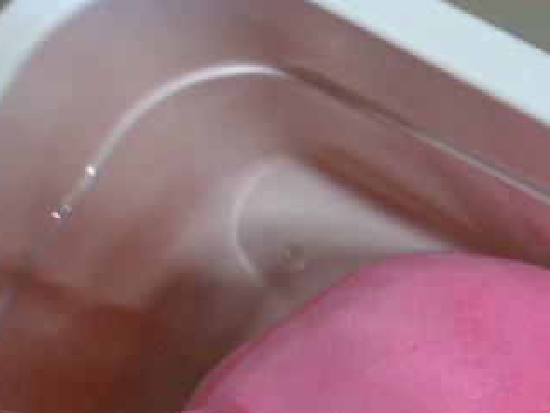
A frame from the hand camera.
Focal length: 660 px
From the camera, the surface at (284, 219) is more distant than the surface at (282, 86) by 2.9 inches.
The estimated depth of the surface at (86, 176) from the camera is 7.2 inches.
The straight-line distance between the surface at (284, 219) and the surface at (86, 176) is 3.9 inches.
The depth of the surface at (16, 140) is 6.0 inches.
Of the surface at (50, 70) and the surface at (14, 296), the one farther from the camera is the surface at (14, 296).
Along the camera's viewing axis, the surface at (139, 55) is 6.5 inches out.
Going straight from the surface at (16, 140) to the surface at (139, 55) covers 1.4 inches.
